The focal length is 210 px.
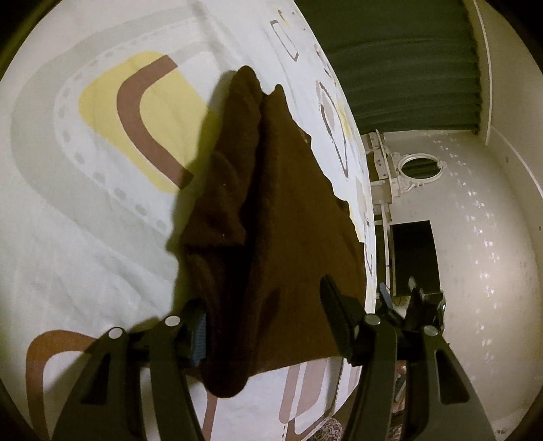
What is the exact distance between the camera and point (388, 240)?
81.27 inches

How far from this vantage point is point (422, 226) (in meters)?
1.948

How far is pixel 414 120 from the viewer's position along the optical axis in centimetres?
225.8

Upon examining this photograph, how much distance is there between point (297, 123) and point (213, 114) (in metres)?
0.179

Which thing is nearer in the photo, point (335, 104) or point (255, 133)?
point (255, 133)

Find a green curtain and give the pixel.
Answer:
[400,60]

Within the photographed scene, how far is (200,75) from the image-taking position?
0.124m

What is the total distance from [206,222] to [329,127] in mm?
475

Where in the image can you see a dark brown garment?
(281, 203)

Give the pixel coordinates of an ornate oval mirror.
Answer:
(421,167)

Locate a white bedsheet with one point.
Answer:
[85,237]

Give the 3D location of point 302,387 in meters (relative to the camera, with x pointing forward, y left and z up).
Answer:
(0.205, -0.038, -0.202)

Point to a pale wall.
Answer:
(475,220)

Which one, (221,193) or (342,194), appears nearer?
(221,193)

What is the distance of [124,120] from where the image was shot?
0.248 ft

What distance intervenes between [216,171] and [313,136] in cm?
27.9

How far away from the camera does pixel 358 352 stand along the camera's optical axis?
65mm

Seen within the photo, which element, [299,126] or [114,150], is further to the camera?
[299,126]

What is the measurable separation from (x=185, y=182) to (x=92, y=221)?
5.7cm

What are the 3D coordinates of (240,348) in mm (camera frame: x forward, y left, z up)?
(93, 16, -62)

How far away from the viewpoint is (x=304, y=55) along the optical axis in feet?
1.420

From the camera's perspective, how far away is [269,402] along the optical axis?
0.147 metres
